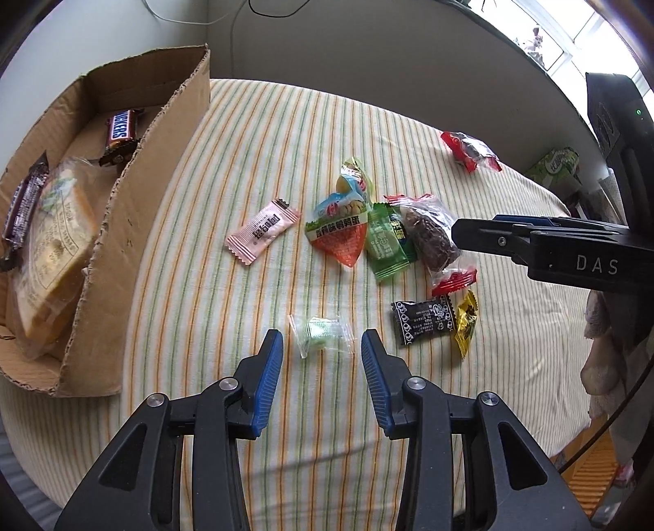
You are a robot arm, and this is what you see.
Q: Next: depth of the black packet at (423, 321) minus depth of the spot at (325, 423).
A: 2.8 cm.
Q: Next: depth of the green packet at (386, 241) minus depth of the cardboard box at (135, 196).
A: 6.5 cm.
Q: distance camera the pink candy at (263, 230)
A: 15.0 cm.
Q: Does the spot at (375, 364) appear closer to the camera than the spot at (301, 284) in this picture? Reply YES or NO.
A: YES.
